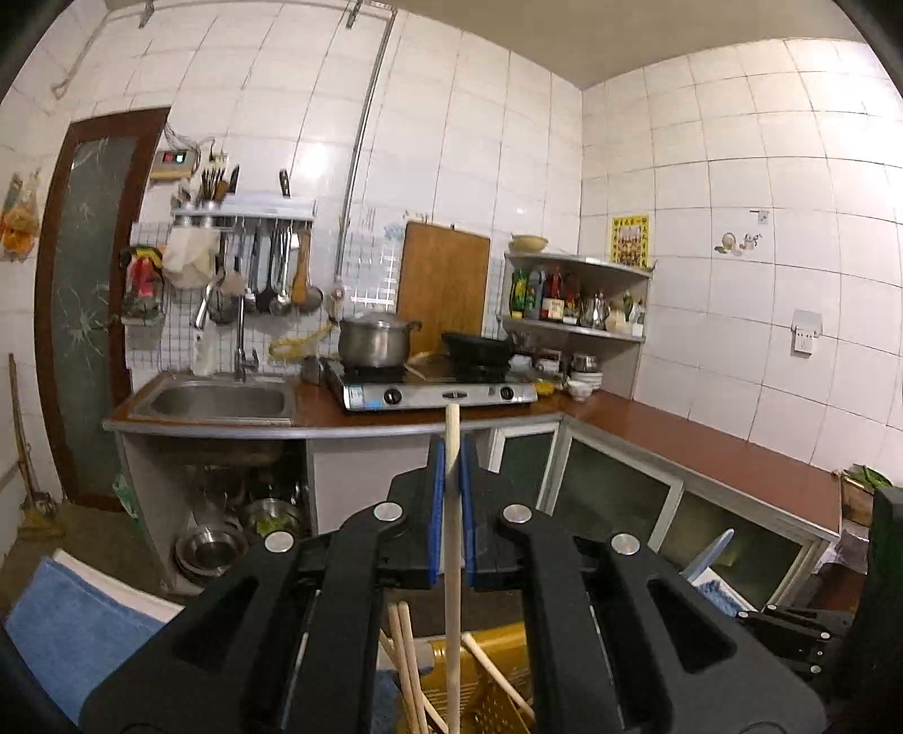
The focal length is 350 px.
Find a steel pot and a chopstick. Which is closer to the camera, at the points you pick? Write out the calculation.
Steel pot: at (374, 337), depth ≈ 107.7 cm
Chopstick: at (468, 641), depth ≈ 16.5 cm
Comparison: 16.5 < 107.7
Closer: chopstick
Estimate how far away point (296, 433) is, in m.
0.822
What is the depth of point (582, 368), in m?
1.689
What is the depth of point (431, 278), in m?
1.523
